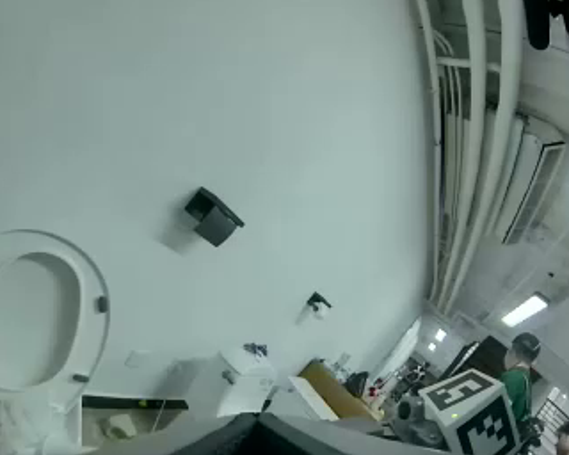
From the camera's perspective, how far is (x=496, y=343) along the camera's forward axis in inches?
152.17

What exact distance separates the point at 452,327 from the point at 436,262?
2.429 m

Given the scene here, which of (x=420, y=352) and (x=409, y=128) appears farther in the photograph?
(x=420, y=352)

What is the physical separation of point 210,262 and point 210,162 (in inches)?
15.94

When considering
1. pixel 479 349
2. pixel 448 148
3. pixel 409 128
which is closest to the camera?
pixel 409 128

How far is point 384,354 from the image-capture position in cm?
446.8

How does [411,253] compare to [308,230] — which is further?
[411,253]

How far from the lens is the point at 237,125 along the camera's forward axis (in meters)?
0.916

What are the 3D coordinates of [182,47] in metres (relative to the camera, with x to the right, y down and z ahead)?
(-0.272, -0.528, 0.690)

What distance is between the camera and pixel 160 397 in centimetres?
116.0

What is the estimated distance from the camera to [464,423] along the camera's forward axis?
0.149 m

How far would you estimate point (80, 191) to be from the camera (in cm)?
63.7

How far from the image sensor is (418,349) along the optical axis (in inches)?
201.83

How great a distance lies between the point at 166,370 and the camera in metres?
1.121

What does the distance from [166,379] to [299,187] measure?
1.169m

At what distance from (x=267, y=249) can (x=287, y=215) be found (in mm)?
185

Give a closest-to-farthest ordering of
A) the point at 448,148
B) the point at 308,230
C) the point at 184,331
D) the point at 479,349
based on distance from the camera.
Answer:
the point at 184,331 < the point at 308,230 < the point at 448,148 < the point at 479,349

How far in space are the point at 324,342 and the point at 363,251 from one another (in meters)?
0.916

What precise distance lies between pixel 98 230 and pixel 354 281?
1.849m

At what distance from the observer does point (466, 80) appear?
4.815 feet

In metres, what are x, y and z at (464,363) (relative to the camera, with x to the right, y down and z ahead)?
(3.626, 2.483, 4.407)

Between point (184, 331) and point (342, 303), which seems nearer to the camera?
point (184, 331)

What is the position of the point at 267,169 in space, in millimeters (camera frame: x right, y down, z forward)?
(-65, -233, 1088)
